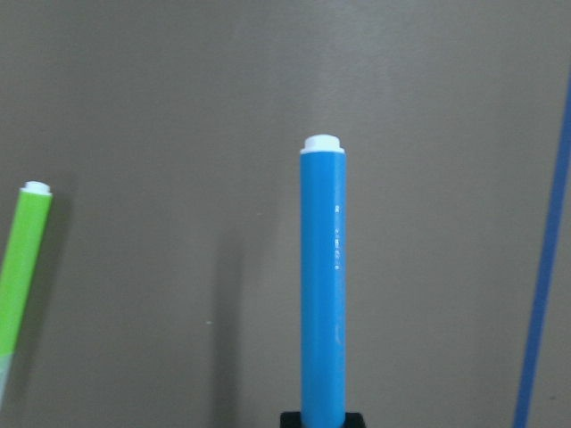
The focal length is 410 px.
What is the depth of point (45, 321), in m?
0.243
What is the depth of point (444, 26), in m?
0.267
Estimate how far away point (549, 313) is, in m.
0.276
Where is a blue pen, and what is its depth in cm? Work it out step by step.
Position in the image: (322, 155)
Opposite edges: (302, 281), (344, 281)
Span in pixels = 344 − 302 = 42 px
Actual span ≈ 1.5 cm
Depth = focal length × actual span ÷ span in pixels = 410 × 1.5 ÷ 42 = 14.6 cm
